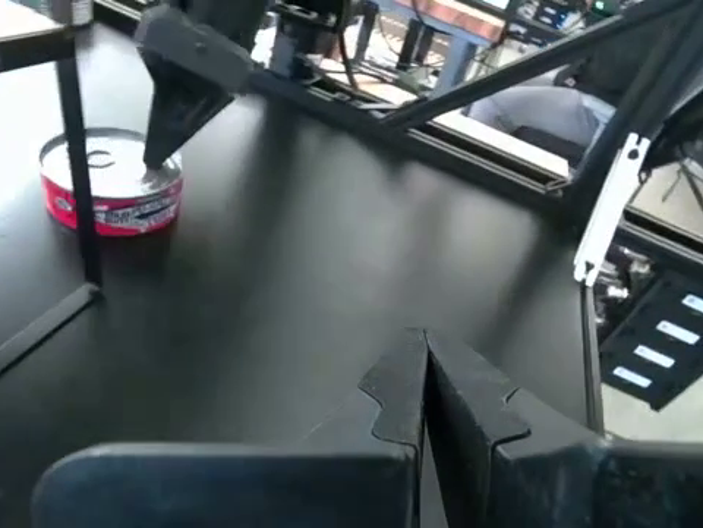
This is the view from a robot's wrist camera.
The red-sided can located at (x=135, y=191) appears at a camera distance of 303 millimeters.
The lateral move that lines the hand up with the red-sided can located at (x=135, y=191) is 170 millimeters left.
